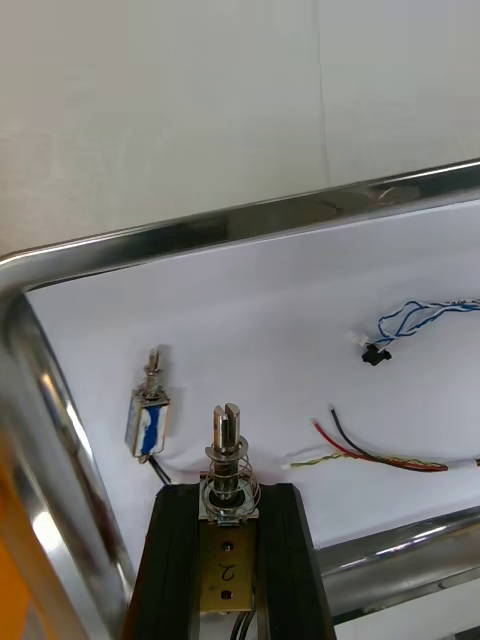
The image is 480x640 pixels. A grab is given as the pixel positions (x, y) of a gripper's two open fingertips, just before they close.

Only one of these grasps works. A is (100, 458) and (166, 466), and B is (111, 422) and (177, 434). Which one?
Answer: B

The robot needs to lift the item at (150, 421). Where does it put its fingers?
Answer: [[106, 397], [191, 403]]

